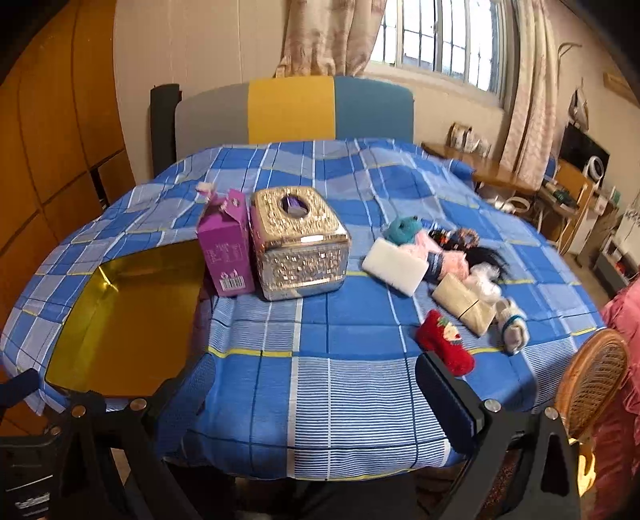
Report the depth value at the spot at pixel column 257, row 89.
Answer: 0.836 metres, roughly.
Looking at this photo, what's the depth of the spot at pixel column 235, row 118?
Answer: I'd say 0.885 metres.
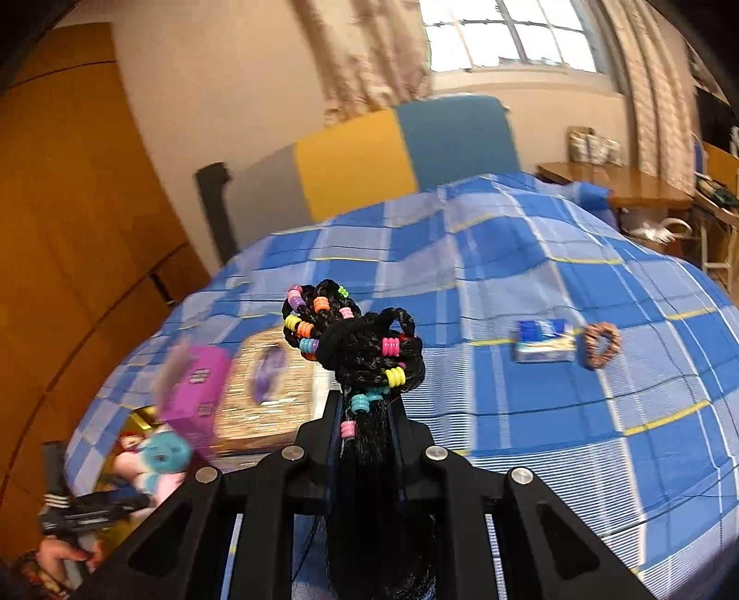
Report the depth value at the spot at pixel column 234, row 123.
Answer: 0.978 metres, roughly.
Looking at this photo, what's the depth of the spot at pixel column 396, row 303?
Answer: I'd say 0.489 metres.
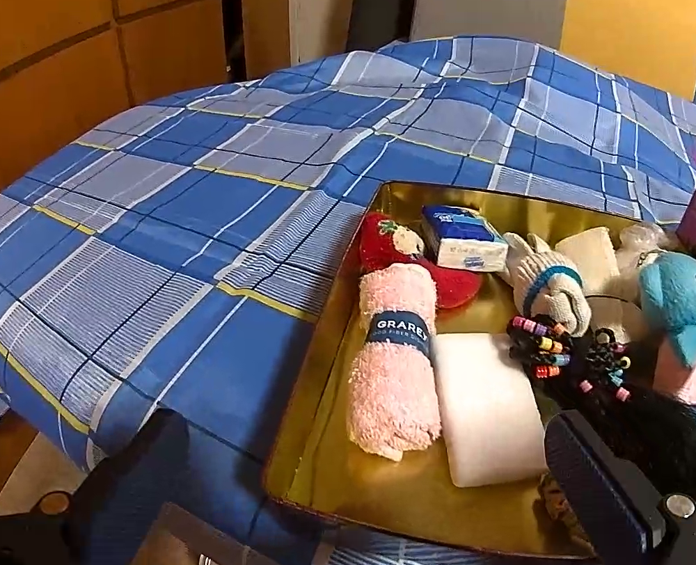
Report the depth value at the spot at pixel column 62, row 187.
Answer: 0.481 metres, roughly.
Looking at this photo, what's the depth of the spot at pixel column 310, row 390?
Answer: I'd say 0.228 metres.
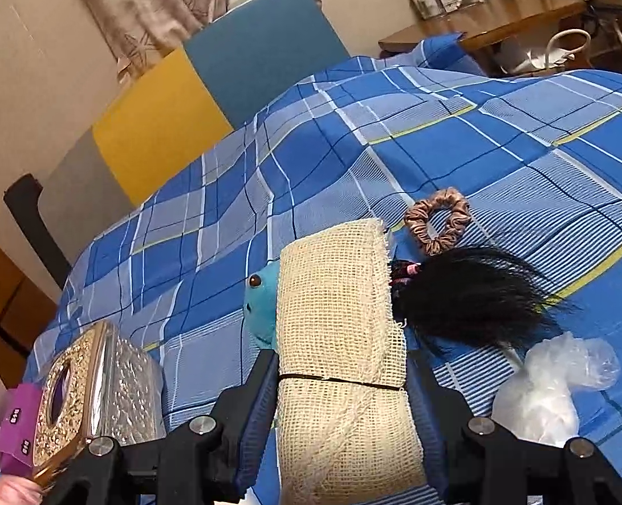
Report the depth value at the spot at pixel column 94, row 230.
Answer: 1.004 metres, roughly.
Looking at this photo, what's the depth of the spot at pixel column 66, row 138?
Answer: I'd say 1.054 metres.
